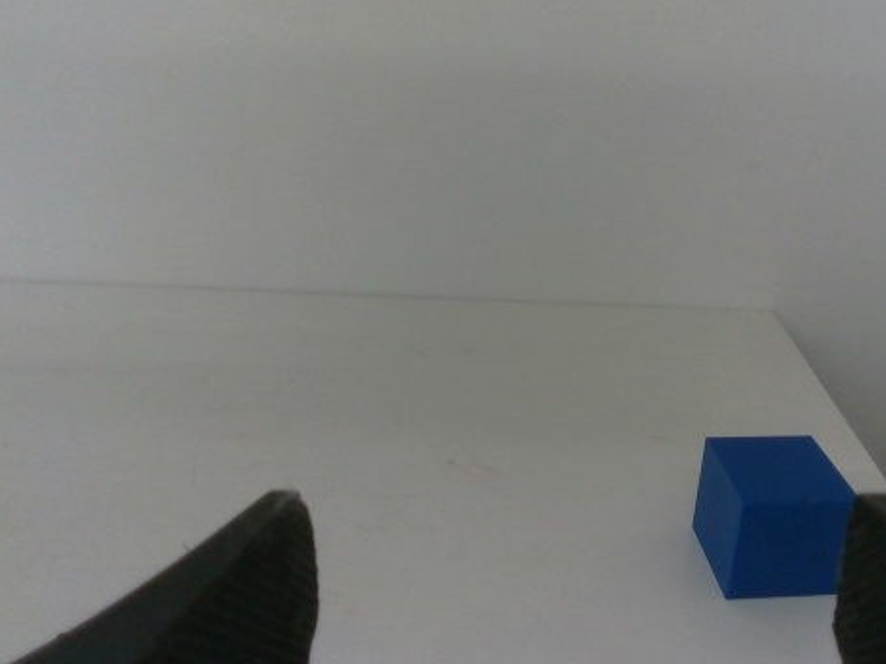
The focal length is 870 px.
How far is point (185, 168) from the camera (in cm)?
62.8
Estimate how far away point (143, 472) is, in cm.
43.9
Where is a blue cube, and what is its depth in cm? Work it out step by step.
Position in the image: (775, 497)
Endpoints: (774, 437), (774, 595)
Size in the image = 595 - 437 = 158 px
True size ~ 6.8 cm
Distance from the camera = focal length * true size / size in the image = 870 * 6.8 / 158 = 37.4 cm
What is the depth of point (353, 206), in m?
0.64
